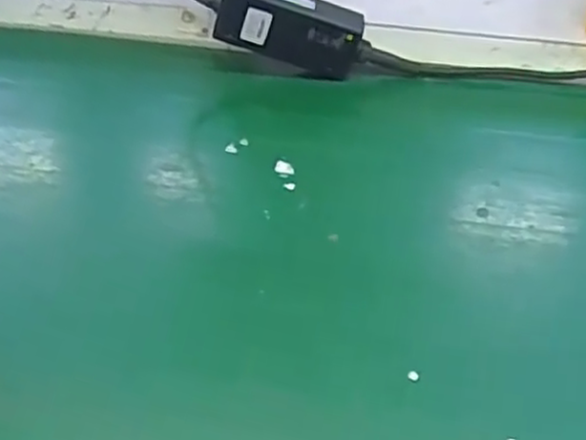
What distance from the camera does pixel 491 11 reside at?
0.67m

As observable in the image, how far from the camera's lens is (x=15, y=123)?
57.1cm

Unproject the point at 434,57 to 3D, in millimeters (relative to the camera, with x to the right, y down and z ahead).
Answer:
(120, -137, 603)

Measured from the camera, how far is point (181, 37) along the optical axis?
2.106 feet

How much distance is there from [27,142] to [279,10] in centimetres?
21.9

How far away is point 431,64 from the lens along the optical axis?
1.970 ft

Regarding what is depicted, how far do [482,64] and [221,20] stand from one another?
0.731 ft

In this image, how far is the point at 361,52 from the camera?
58.7 cm

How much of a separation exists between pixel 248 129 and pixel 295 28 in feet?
0.34

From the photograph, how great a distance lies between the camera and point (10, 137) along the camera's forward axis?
559 millimetres

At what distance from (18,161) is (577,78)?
45.4 centimetres

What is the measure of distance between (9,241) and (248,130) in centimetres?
21.9

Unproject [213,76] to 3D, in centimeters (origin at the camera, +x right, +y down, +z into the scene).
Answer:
(-7.0, -12.6, 63.1)

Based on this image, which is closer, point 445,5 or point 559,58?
point 559,58

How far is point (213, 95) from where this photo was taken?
0.63 meters

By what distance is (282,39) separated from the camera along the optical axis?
0.57 m

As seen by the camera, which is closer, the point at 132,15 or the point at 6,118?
the point at 6,118

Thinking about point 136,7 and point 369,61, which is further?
point 136,7

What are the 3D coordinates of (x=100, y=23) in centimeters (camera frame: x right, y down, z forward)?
(-17.5, -17.9, 65.6)

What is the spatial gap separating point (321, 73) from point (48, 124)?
0.22 metres

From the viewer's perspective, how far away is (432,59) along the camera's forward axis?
602 millimetres
